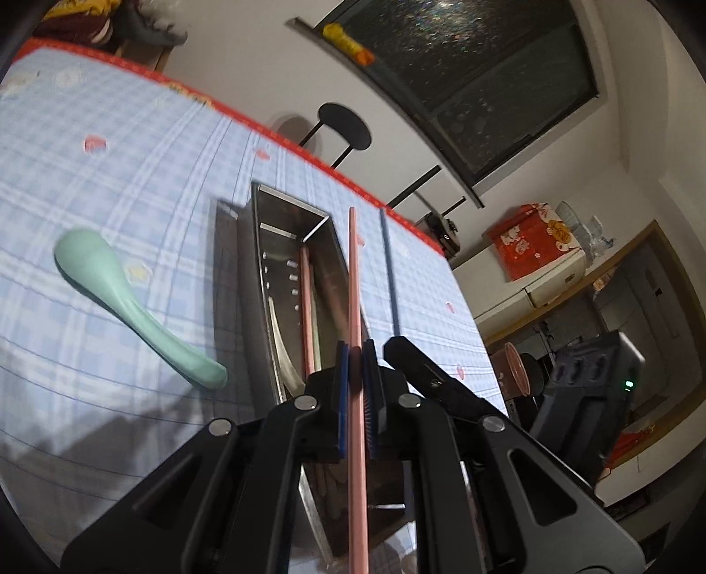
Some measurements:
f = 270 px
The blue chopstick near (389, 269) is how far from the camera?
About 16.3 in.
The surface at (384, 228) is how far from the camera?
About 19.6 in.
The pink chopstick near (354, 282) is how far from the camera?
About 6.1 in.
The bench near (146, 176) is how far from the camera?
About 6.7 in.
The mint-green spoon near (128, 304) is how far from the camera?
About 4.6 in.
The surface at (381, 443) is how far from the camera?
About 2.7 in.
